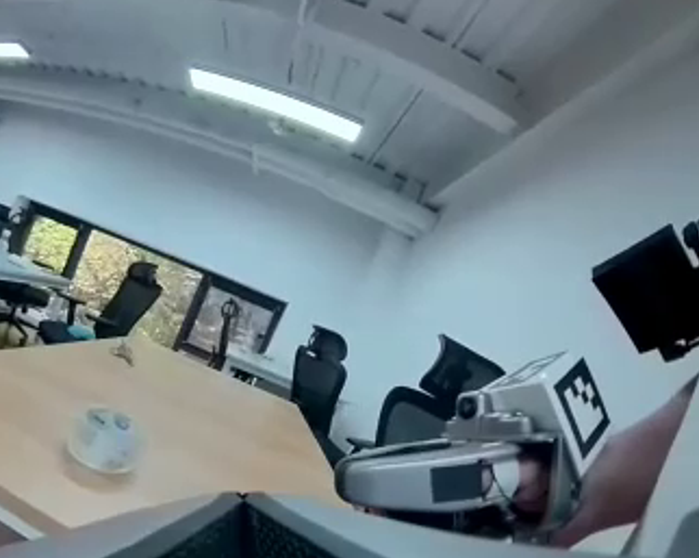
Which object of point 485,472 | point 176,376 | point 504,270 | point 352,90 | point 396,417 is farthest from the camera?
point 352,90

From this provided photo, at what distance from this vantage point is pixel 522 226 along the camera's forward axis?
173.2 centimetres

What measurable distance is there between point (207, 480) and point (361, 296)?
2737 mm

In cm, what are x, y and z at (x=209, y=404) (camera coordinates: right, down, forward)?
(-36.5, 34.4, 78.6)

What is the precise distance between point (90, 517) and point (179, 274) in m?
3.14

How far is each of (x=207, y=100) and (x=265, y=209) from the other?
1.17 meters

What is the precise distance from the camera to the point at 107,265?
2.73 meters

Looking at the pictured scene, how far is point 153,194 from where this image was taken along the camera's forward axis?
2.83 metres

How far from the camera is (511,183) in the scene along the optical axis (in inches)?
76.33

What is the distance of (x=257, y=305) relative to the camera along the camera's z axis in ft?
10.22

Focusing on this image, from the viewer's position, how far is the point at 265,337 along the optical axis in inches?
121.32

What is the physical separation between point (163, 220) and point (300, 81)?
178.0 cm

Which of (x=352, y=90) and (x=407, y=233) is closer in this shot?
(x=352, y=90)

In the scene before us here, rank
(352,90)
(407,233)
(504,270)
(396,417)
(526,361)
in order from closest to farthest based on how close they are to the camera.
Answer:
1. (396,417)
2. (526,361)
3. (504,270)
4. (352,90)
5. (407,233)

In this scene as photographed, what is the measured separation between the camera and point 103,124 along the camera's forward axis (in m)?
2.73

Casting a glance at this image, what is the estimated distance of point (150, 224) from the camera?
2.80m

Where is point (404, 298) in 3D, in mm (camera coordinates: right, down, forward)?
(430, 148, 2659)

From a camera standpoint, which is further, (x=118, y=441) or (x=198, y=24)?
(x=198, y=24)

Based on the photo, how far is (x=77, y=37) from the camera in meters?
1.96

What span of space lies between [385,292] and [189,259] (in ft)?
5.99

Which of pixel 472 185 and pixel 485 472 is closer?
pixel 485 472

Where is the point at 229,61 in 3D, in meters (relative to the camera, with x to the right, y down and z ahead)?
(-0.797, -1.716, 2.234)

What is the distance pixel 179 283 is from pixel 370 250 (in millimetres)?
1932
